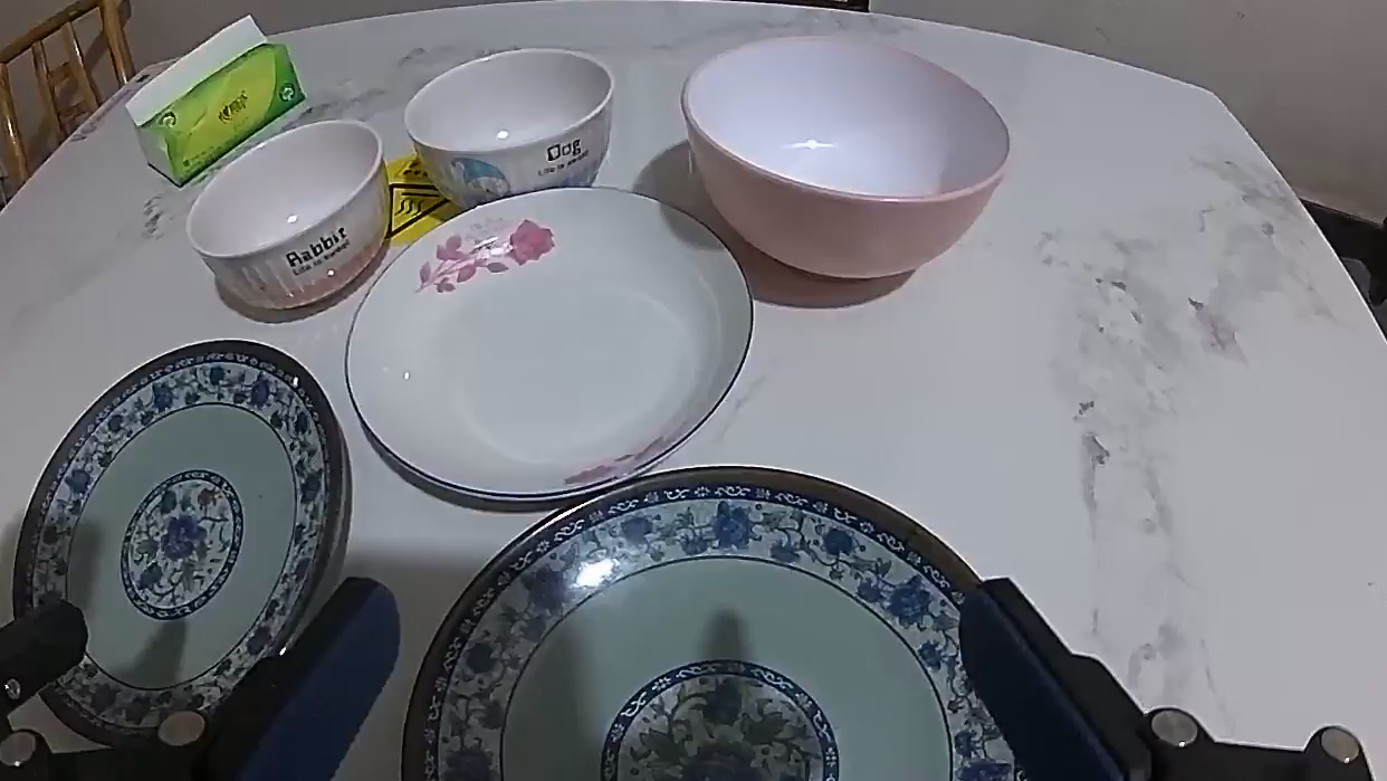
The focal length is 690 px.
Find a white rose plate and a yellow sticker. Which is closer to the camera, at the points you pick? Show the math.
White rose plate: pixel (549, 343), depth ≈ 30.4 cm
Yellow sticker: pixel (420, 210), depth ≈ 37.3 cm
Comparison: 30.4 < 37.3
Closer: white rose plate
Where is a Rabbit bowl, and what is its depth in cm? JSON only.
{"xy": [286, 216], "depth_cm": 34.5}
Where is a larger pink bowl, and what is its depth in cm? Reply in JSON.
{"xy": [845, 153], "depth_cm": 36.5}
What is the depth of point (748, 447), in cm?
26.9
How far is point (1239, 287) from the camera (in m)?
0.33
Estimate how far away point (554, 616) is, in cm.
21.5
